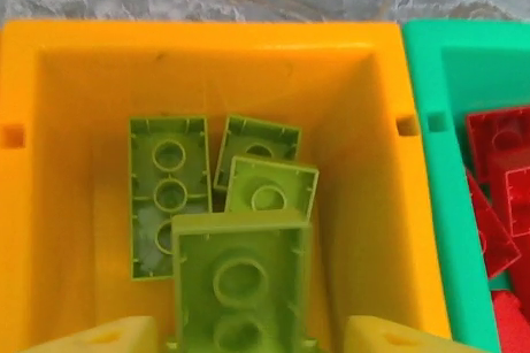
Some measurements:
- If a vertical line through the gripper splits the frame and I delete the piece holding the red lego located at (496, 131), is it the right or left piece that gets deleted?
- right
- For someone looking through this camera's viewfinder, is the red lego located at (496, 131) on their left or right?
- right
